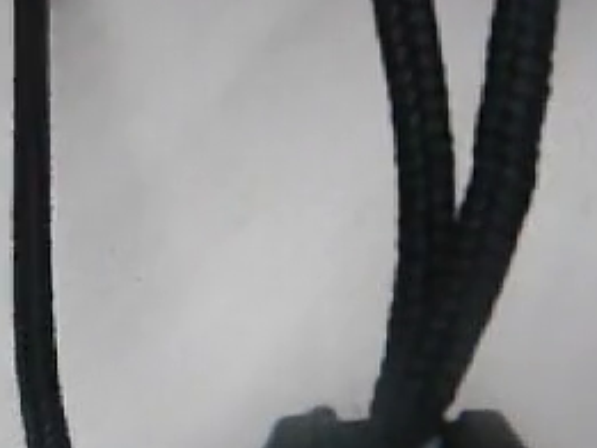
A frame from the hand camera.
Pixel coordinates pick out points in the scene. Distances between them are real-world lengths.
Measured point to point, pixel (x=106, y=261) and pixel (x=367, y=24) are 8cm apart.
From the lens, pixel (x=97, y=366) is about 26cm away.
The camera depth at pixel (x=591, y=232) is 26cm.
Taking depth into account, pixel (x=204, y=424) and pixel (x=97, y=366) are 3cm apart.
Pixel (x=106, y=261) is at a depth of 27cm.
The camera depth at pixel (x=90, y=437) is 26cm.
